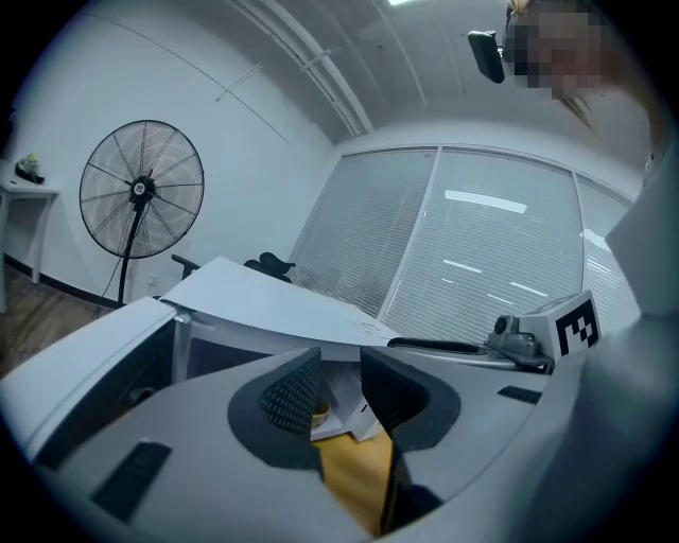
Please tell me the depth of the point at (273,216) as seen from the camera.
56.9 inches
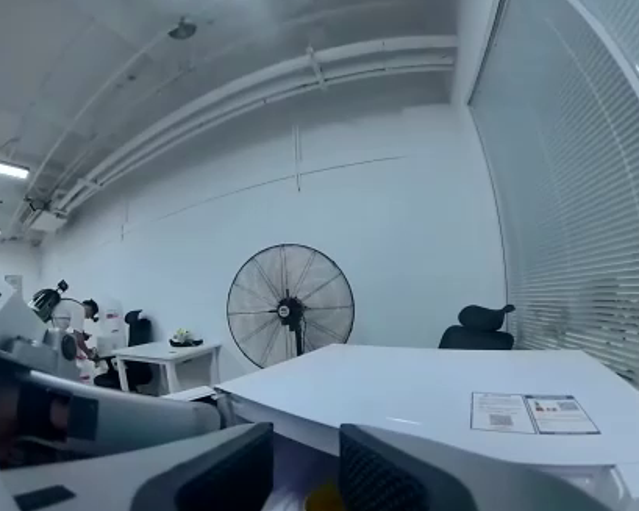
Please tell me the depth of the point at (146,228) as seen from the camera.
94.0 inches
